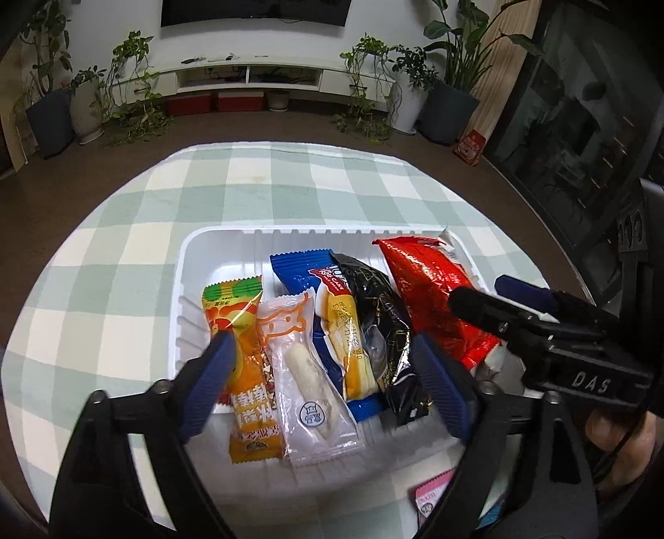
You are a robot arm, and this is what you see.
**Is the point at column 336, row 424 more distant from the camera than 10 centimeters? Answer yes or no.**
Yes.

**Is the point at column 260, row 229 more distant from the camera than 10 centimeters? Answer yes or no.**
Yes.

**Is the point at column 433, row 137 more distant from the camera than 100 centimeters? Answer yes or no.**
Yes.

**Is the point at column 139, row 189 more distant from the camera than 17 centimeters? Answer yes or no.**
Yes.

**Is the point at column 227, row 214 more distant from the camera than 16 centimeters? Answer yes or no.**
Yes.

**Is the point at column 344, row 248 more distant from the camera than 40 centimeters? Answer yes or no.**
No.

